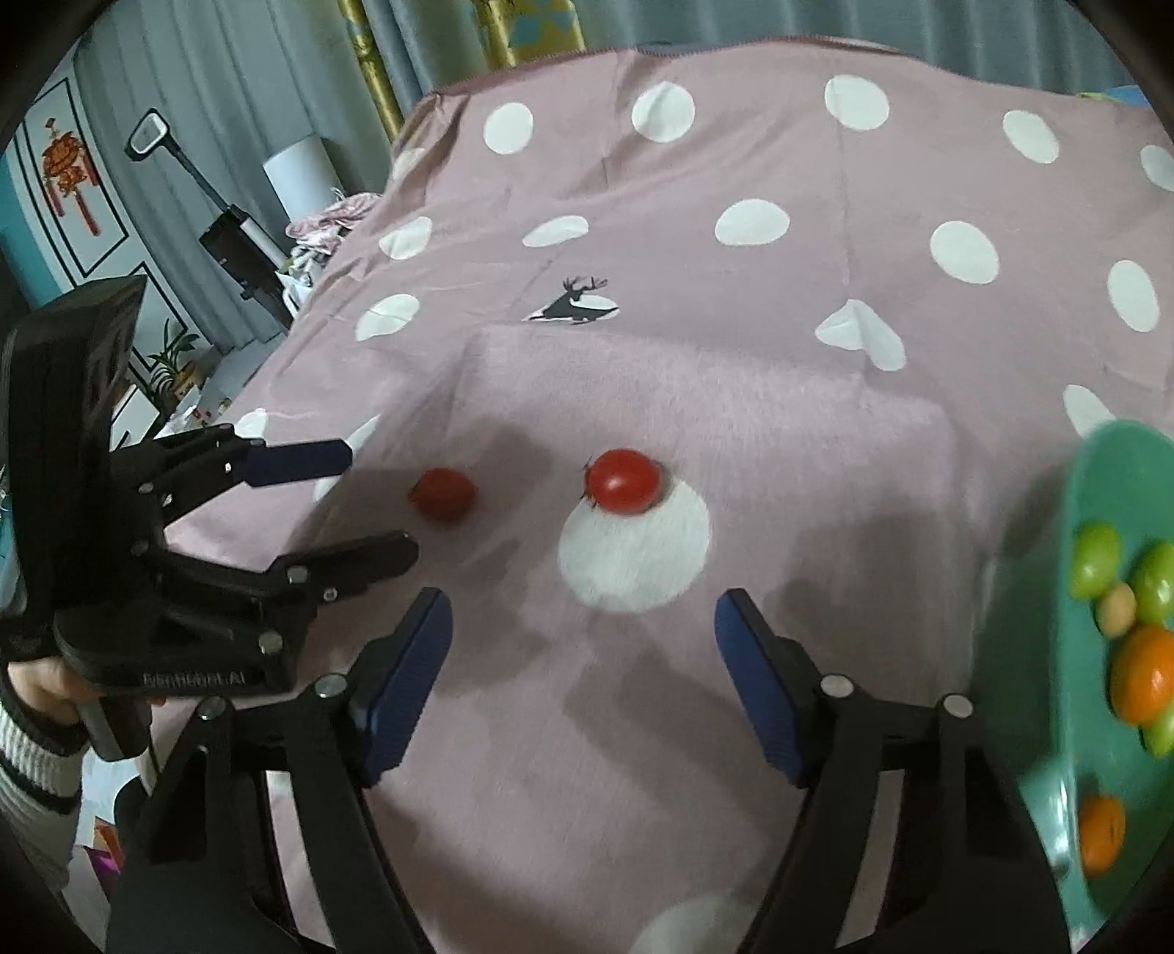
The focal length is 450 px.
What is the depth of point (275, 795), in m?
0.119
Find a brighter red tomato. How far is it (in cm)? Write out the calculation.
Pixel: (621, 481)
Endpoints: (585, 481), (661, 481)
Span in the image = 661 − 585 = 76 px
True span ≈ 3.4 cm
Depth = focal length × true span / span in the image = 450 × 3.4 / 76 = 20.1 cm
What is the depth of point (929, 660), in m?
0.110
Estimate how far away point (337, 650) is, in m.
0.192
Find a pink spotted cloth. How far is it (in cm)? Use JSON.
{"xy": [882, 279], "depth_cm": 26.5}
